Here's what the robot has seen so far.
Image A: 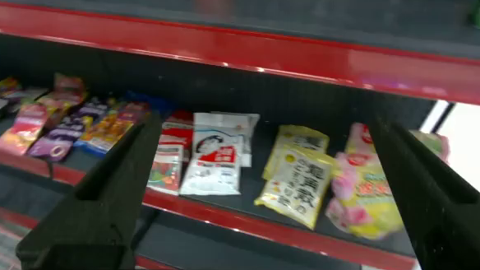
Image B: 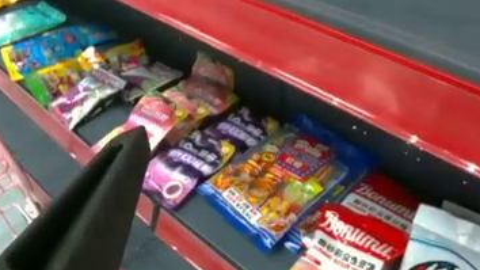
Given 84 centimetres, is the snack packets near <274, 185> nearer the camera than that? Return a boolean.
true
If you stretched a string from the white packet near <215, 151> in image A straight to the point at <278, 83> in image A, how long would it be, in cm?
About 22.8 centimetres.
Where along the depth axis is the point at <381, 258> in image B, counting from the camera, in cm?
Around 53.7 centimetres.
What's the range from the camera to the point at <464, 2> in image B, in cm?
27.3 centimetres.
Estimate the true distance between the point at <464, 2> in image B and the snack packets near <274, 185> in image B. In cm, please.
My estimate is 43.5 centimetres.
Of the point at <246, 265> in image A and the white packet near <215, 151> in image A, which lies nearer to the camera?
Should be the white packet near <215, 151> in image A.
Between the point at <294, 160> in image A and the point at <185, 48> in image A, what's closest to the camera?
Looks like the point at <185, 48> in image A.
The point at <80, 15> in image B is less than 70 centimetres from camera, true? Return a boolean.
false
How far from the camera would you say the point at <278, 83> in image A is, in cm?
Estimated at 66.8 centimetres.
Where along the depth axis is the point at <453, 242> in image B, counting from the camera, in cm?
Estimated at 53.9 centimetres.
